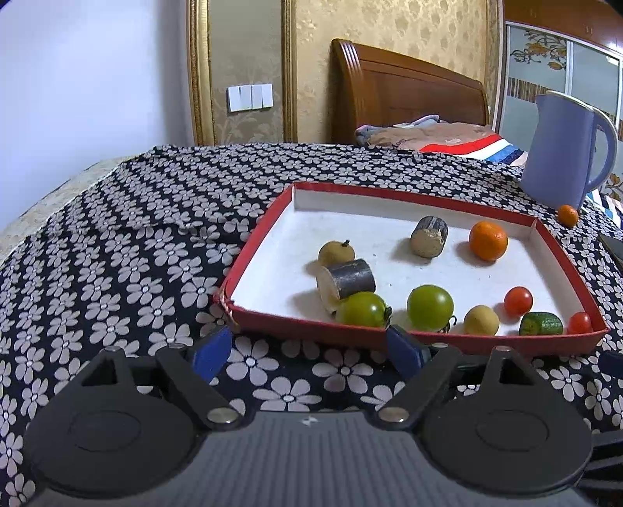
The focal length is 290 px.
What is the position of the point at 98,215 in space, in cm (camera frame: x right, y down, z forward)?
(-32.4, -6.7, 36.1)

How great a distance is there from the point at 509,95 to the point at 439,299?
12.414 feet

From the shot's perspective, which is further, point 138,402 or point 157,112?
point 157,112

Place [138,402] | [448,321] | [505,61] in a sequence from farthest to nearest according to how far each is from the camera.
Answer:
[505,61] → [448,321] → [138,402]

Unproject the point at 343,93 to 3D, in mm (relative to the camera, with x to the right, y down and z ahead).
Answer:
(152, -721, 1120)

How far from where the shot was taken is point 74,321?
193mm

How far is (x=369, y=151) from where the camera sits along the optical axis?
23.11 inches

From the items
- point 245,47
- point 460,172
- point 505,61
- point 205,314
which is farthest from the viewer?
point 505,61

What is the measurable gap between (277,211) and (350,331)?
0.16 meters

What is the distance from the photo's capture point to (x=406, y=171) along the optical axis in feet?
1.60

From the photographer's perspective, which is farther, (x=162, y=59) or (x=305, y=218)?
(x=162, y=59)

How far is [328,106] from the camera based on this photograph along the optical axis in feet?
3.84

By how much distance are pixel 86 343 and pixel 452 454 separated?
24.6 cm

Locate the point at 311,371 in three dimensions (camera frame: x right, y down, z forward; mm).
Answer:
(2, 73, 181)

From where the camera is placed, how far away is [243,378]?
17.0 centimetres

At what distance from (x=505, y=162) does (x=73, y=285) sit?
1.92 meters

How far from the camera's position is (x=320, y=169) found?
48.5cm

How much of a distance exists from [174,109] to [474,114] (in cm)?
217.0

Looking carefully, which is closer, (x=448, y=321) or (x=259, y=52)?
(x=448, y=321)

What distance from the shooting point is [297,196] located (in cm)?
33.3

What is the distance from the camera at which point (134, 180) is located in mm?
476

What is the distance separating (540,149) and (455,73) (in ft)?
5.72

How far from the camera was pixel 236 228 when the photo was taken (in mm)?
302
